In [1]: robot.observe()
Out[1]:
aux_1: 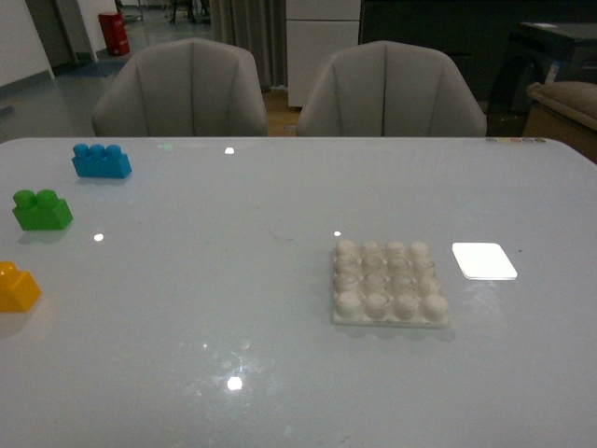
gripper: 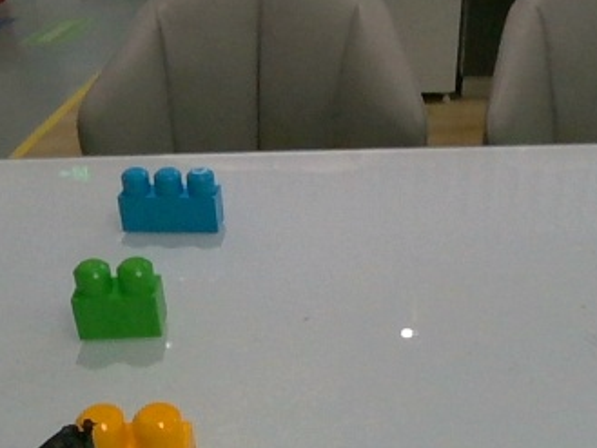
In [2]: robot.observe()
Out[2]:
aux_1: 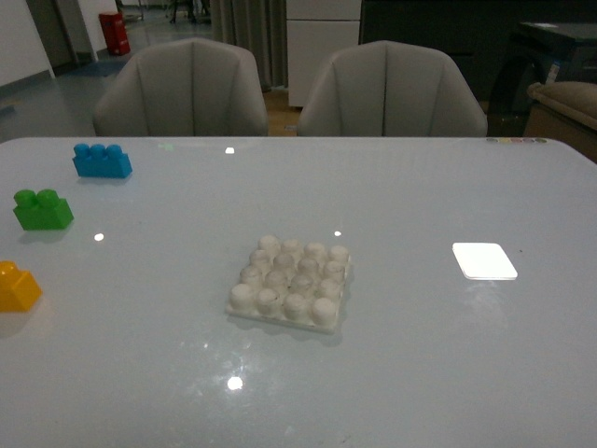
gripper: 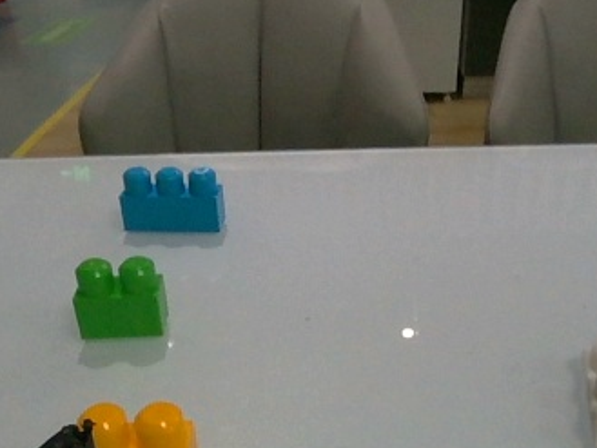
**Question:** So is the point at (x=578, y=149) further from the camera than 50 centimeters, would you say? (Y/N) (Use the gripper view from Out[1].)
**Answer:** Y

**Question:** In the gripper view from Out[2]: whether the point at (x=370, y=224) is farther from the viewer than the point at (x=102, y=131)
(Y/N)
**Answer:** N

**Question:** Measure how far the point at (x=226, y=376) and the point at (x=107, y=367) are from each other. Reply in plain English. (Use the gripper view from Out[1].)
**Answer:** Around 8.8 centimeters.

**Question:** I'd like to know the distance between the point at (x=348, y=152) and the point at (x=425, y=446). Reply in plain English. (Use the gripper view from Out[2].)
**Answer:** About 50.0 centimeters, straight-line.

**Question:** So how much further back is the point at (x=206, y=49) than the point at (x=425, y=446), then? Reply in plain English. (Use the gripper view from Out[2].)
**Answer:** 61.2 centimeters farther.

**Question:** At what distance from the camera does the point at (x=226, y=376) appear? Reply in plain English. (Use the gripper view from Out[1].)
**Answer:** Depth: 51.1 centimeters.

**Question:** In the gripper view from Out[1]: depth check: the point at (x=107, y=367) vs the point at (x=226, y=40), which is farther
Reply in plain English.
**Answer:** That would be the point at (x=226, y=40).

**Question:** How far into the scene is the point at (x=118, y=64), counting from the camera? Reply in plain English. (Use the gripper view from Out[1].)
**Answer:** I'd say 104.6 centimeters.

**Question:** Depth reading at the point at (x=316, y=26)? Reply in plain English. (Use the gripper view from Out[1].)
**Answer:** 103.0 centimeters or so.

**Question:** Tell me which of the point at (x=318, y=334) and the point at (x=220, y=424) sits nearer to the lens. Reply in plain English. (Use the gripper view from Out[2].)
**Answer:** The point at (x=220, y=424) is nearer the lens.

